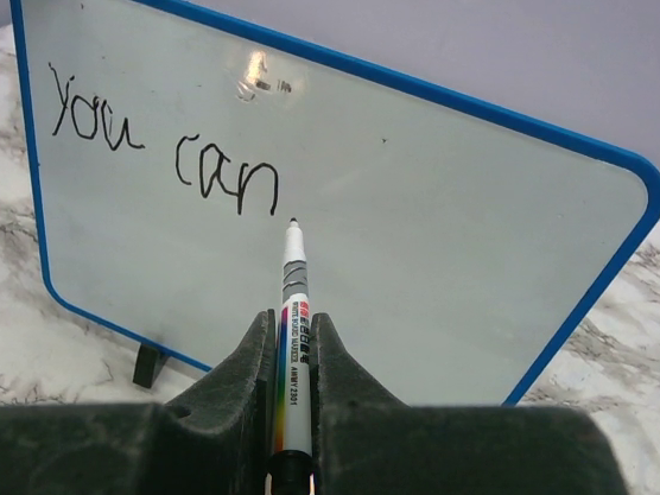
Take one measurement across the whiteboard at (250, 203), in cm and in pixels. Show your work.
True span ≈ 29.9 cm
Opposite edges: (26, 129), (581, 314)
Span in the image = √((581 − 26)² + (314 − 129)²) = 585 px
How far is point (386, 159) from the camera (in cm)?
20.5
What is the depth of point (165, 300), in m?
0.288
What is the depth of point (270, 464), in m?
0.094
